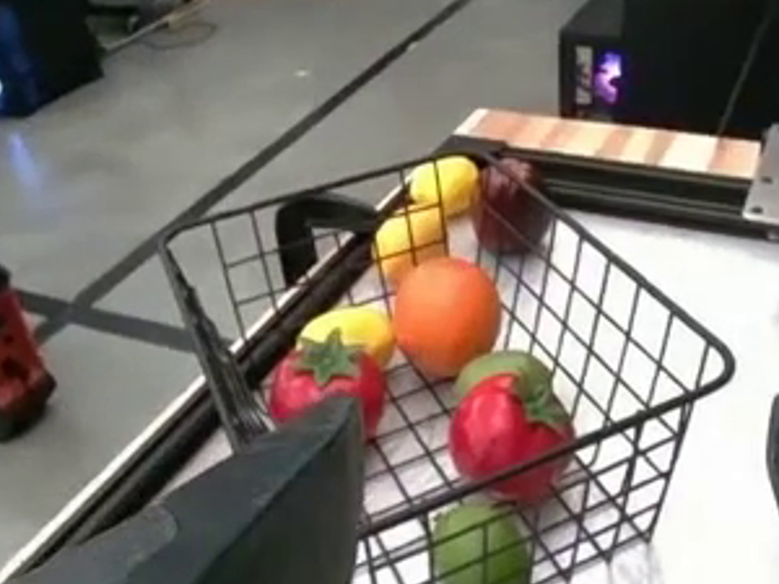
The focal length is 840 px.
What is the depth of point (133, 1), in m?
4.11
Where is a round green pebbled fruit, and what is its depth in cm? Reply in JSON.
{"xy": [484, 551], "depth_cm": 36.6}
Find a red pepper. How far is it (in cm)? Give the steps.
Position in the image: (328, 369)
Endpoints: (276, 370), (386, 392)
Apparent span = sqrt((386 - 276)**2 + (392 - 370)**2) = 112 px
Actual span ~ 6.6 cm
Distance = focal length * actual span / apparent span = 840 * 6.6 / 112 = 49.5 cm
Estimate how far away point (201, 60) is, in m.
3.69
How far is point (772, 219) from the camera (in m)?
0.69
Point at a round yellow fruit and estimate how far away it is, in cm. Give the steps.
Position in the image: (362, 323)
Endpoints: (320, 317), (393, 344)
Apparent span = sqrt((393 - 320)**2 + (344 - 317)**2) = 78 px
Actual span ~ 5.1 cm
Distance = focal length * actual span / apparent span = 840 * 5.1 / 78 = 54.9 cm
